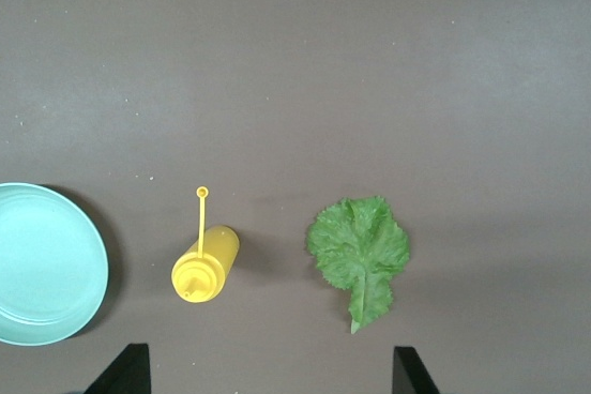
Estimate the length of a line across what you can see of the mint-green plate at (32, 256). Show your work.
Physical size ≈ 19.5 cm
Edge pixels: (32, 184), (32, 345)
Size in pixels = 345 − 184 = 161 px
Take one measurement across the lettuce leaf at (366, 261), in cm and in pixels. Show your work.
Physical size ≈ 14.1 cm
Edge pixels: (337, 204), (389, 304)
Size in pixels = √((389 − 337)² + (304 − 204)²) = 113 px
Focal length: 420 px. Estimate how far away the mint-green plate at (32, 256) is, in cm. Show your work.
Depth = focal length × physical size / size in pixels = 420 × 19.5 / 161 = 50.9 cm
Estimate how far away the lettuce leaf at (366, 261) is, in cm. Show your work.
Depth = focal length × physical size / size in pixels = 420 × 14.1 / 113 = 52.4 cm
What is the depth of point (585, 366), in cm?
53.1
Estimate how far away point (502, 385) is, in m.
0.534
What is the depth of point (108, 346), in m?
0.524
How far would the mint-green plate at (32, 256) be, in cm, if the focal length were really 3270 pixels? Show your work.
Depth = focal length × physical size / size in pixels = 3270 × 19.5 / 161 = 396.1 cm
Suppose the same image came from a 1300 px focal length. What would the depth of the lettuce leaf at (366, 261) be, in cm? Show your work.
Depth = focal length × physical size / size in pixels = 1300 × 14.1 / 113 = 162.2 cm
